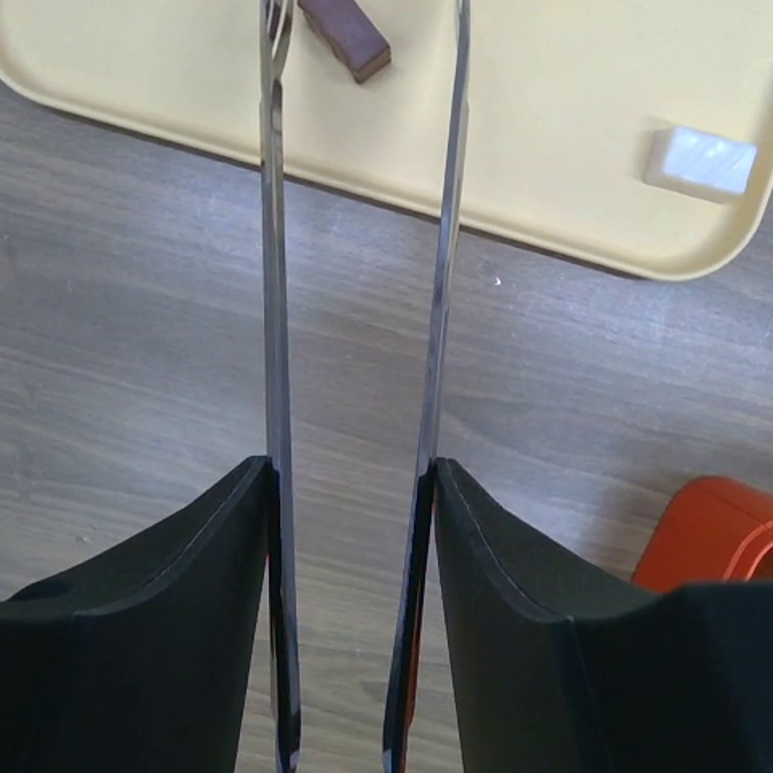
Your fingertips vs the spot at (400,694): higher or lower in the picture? Higher
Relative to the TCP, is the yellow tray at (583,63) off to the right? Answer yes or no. Yes
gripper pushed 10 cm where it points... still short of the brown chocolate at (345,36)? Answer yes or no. Yes
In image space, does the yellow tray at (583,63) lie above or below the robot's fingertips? Above
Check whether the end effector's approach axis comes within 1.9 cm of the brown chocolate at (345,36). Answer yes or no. No
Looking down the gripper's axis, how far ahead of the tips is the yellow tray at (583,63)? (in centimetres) 17 cm
